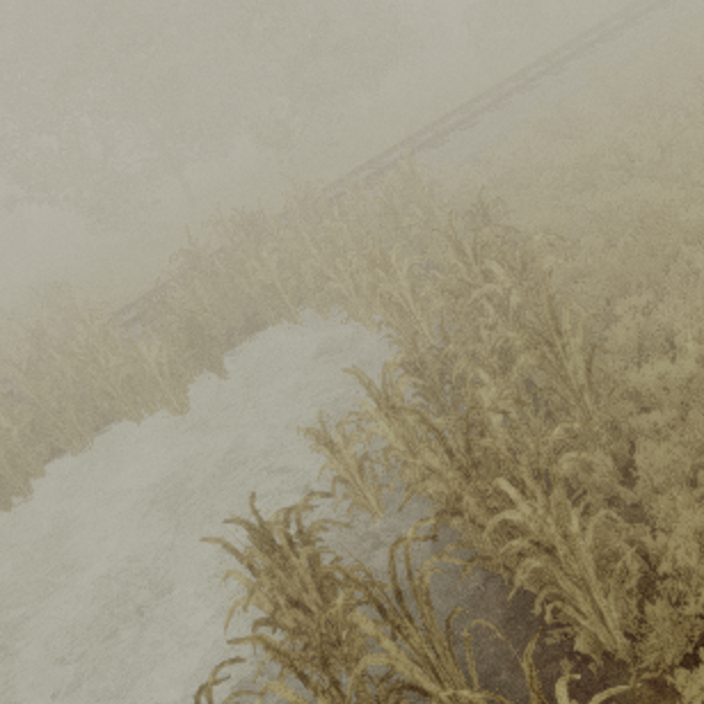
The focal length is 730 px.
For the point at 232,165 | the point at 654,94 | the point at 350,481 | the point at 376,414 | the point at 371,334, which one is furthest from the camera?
the point at 232,165

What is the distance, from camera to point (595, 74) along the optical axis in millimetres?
17344

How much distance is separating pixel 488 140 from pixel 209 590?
12.6 meters

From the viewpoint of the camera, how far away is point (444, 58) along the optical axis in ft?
109

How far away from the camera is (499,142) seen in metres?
16.8

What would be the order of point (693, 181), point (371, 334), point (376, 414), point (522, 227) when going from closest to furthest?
point (376, 414)
point (693, 181)
point (522, 227)
point (371, 334)

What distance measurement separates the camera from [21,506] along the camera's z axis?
13547 millimetres

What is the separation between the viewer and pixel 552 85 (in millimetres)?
18323

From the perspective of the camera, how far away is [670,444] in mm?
6032

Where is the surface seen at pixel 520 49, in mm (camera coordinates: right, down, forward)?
(6615, -11881, 27425)

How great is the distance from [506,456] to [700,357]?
336 centimetres

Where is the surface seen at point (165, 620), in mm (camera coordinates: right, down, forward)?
(-2040, 2959, 8536)

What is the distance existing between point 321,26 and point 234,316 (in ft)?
48.4

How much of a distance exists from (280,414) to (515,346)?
5.44 m

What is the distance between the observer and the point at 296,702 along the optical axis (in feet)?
14.6

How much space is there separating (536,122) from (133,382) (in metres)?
10.7

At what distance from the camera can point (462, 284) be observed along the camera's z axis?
29.2 feet

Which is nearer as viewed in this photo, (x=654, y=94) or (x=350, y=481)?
(x=350, y=481)

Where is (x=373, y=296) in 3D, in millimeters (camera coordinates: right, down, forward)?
(353, -851, 10523)

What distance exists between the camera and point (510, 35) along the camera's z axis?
2859cm

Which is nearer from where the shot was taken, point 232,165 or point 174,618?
point 174,618

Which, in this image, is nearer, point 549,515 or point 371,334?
point 549,515

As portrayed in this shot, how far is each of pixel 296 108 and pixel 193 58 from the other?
3.73 metres
